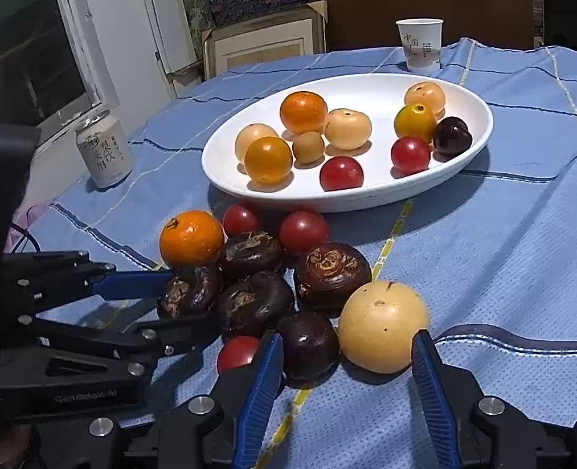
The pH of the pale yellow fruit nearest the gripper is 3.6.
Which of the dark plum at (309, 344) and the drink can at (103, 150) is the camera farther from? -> The drink can
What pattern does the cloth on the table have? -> The blue cloth has thin dark, white and yellow lines running across it.
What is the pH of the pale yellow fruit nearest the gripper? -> The pale yellow fruit nearest the gripper has a pH of 3.6.
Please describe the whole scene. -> A black gripper with blue fingers reaches toward a pile of round produce on a table covered with a blue cloth. Behind the pile is a white oval dish holding more orange, red, pale and dark items. A can and a paper cup stand further back, near a window and a framed item.
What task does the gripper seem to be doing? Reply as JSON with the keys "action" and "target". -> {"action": "picking up or sorting", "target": "round fruit and other produce on the table"}
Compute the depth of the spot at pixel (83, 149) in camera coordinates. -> Around 38.5 cm
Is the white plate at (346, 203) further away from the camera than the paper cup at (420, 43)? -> Nope
